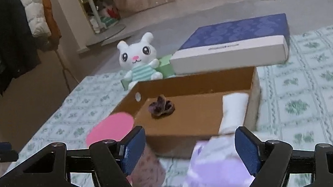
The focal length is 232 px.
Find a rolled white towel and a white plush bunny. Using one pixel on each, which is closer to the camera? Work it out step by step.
Rolled white towel: pixel (234, 109), depth ≈ 46.3 cm
White plush bunny: pixel (138, 59), depth ≈ 70.8 cm
Compare the depths: 46.3 < 70.8
Closer to the camera: rolled white towel
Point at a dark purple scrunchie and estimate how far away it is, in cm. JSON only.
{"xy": [161, 106], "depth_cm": 56.2}
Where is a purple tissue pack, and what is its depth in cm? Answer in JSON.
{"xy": [215, 166], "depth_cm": 30.1}
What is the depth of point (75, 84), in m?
1.811
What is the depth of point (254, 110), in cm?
43.5
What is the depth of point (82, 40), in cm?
189.0
